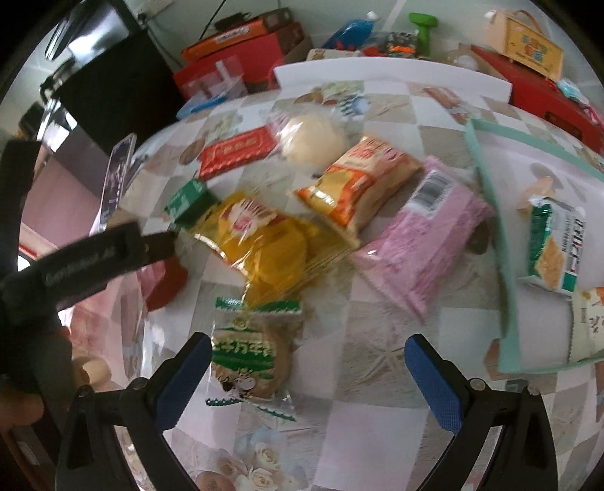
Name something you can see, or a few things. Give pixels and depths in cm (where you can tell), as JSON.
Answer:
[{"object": "green-white cracker pack", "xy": [555, 246]}, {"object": "green-trimmed cookie pack", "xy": [249, 351], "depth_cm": 13.3}]

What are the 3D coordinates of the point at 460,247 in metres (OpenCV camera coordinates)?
(0.094, -0.012, 0.119)

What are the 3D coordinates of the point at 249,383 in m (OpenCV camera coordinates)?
(-0.034, 0.071, 0.126)

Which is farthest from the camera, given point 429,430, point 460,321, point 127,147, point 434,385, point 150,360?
point 127,147

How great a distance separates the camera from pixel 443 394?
0.066 m

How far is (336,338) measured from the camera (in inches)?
5.64

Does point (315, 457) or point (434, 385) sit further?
point (315, 457)

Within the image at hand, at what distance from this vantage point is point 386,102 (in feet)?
0.731

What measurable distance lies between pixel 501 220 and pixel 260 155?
0.228 meters

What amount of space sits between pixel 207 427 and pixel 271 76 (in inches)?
19.18

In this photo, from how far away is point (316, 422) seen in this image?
0.407ft

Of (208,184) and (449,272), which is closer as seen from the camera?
(449,272)

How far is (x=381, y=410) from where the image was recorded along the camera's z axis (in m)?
0.118

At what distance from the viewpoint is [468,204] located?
115 millimetres

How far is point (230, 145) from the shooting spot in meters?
0.237

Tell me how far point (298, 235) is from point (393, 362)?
9.8 centimetres

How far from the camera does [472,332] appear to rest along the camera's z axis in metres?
0.120

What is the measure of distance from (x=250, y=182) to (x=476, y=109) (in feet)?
1.014
